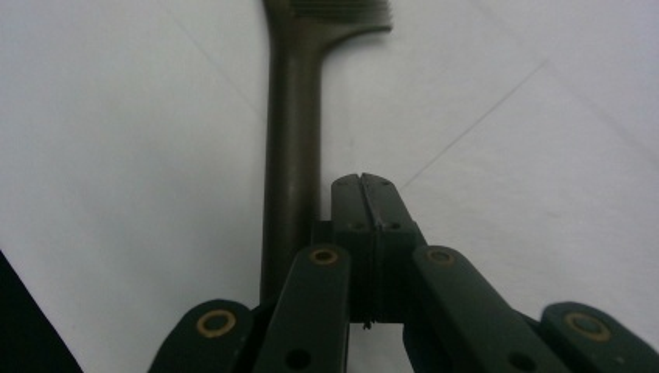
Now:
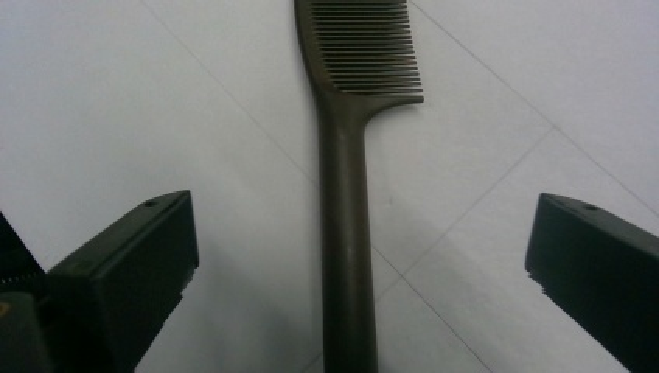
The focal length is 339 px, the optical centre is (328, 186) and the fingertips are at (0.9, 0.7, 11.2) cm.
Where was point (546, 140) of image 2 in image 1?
[534, 77]
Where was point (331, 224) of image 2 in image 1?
[275, 158]
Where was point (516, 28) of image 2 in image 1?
out of view
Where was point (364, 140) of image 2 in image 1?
[321, 72]
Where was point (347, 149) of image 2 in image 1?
[297, 77]
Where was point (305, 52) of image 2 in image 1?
out of view
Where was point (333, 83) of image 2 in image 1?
[290, 10]
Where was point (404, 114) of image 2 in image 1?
[371, 47]
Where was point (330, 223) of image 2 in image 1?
[274, 157]
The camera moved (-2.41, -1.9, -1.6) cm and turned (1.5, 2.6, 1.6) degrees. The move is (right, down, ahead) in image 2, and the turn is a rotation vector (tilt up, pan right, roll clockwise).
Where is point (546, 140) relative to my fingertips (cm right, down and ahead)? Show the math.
Same point in image 1: (534, 77)
Lens distortion: small
Without the rotation = (534, 77) rotated by (-1.5, -2.6, -1.6) degrees = (509, 84)
Shift in y = 84 - 140 = -56 px
Pixels from centre = 84 - 186 = -102 px
Depth = (focal length * move down - pixels from centre * move ahead) / shift = (339 * (-1.9) - (-102) * (-1.6)) / (-56) = (-644.1 - 163.2) / (-56) = -807.3 / (-56) = 14.4 cm
Right of the camera = (x - centre x) * depth / focal length = (546 - 328) * 14.4 / 339 = 9.3 cm
Down from the camera = (y - centre y) * depth / focal length = (140 - 186) * 14.4 / 339 = -2.0 cm
From the fingertips = (right, down, depth) - fingertips = (9.3, -2.0, 14.4) - (0.9, 0.7, 11.2) = (8.4, -2.7, 3.2) cm
Between the fingers? no
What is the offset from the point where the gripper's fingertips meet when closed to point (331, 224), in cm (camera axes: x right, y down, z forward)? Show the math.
Same point in image 1: (275, 158)
Lens distortion: small
Without the rotation = (275, 158) rotated by (-1.5, -2.6, -1.6) degrees = (259, 168)
Shift in x = 259 - 331 = -72 px
Pixels from centre = 259 - 328 = -69 px
Depth = (focal length * move right - pixels from centre * move ahead) / shift = (339 * (-2.41) - (-69) * (-1.6)) / (-72) = (-816.99 - 110.4) / (-72) = -927.39 / (-72) = 12.9 cm
Right of the camera = (x - centre x) * depth / focal length = (331 - 328) * 12.9 / 339 = 0.1 cm
Down from the camera = (y - centre y) * depth / focal length = (224 - 186) * 12.9 / 339 = 1.4 cm
From the fingertips = (right, down, depth) - fingertips = (0.1, 1.4, 12.9) - (0.9, 0.7, 11.2) = (-0.8, 0.7, 1.7) cm
Between the fingers? maybe
